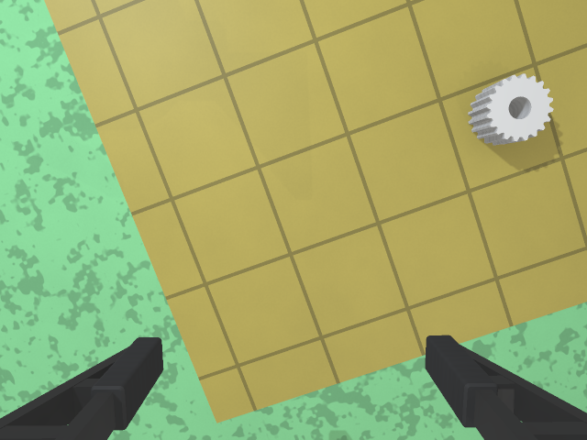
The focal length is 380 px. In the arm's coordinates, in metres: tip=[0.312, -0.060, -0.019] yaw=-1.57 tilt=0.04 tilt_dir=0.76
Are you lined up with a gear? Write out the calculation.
Gear: at (522, 107)
Where the gripper would land: (298, 275)
Offset right in the image ≈ 0.093 m
Offset up in the image ≈ 0.075 m
Image right, in the arm's axes = (cos(yaw), sin(yaw)) = (cos(-1.57), sin(-1.57)) = (0.001, -1.000)
Image up, in the arm's axes = (-sin(yaw), cos(yaw)) = (1.000, 0.001)
Move = offset right × image right + offset up × image up = 0.093 × (0.001, -1.000) + 0.075 × (1.000, 0.001) = (0.075, -0.093) m
Goal = tip + move = (0.312, -0.060) + (0.075, -0.093) = (0.387, -0.153) m
Distance to move = √(0.075² + (-0.093)²) = 0.119 m
Lined up (within 0.02 m)? 0.119 ≥ 0.02, so no
